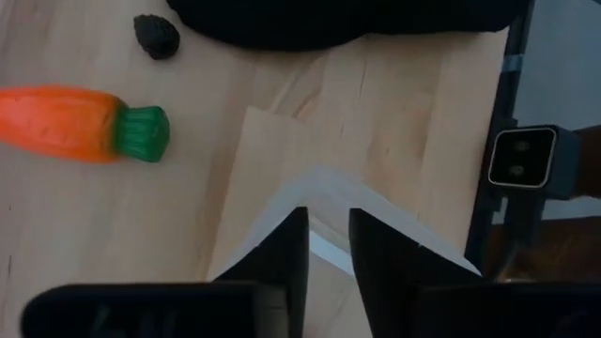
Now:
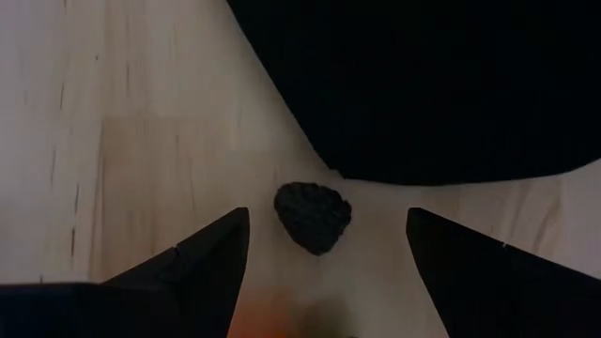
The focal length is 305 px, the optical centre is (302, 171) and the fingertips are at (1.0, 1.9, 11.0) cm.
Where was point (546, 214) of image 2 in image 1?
[309, 94]
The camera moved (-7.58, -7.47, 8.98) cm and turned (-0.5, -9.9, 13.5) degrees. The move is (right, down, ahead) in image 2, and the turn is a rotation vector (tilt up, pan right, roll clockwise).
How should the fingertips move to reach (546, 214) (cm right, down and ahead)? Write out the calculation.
In image 1: (309, 94)
Lens distortion: small
Without the rotation = (309, 94) rotated by (0.5, 9.9, -13.5) degrees = (343, 84)
Shift in x = 343 - 546 = -203 px
Pixels from centre = 343 - 302 = 41 px
Depth = (focal length * move right - pixels from centre * move ahead) / shift = (305 * (-7.58) - 41 * 8.98) / (-203) = (-2311.9 - 368.18) / (-203) = -2680.08 / (-203) = 13.2 cm
Right of the camera = (x - centre x) * depth / focal length = (546 - 302) * 13.2 / 305 = 10.6 cm
Down from the camera = (y - centre y) * depth / focal length = (214 - 171) * 13.2 / 305 = 1.9 cm
Offset = (right, down, depth) - fingertips = (10.6, 1.9, 13.2) - (1.0, 1.9, 11.0) = (9.6, 0.0, 2.2) cm
Between the fingers? no
